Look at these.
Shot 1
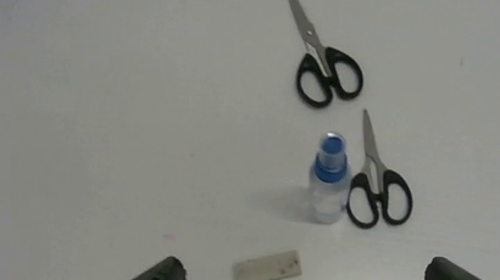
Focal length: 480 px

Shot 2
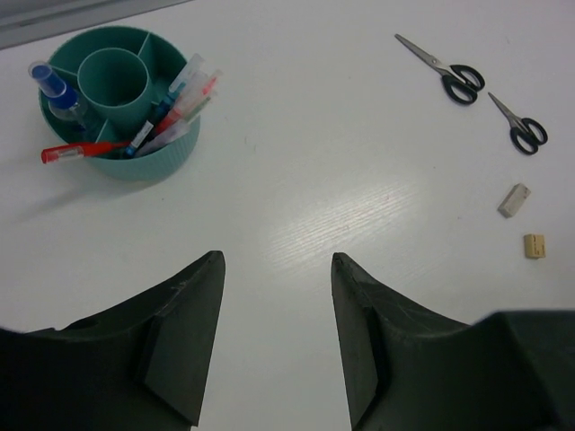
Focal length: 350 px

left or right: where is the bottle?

left

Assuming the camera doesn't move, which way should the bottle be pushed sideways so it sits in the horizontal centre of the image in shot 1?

left

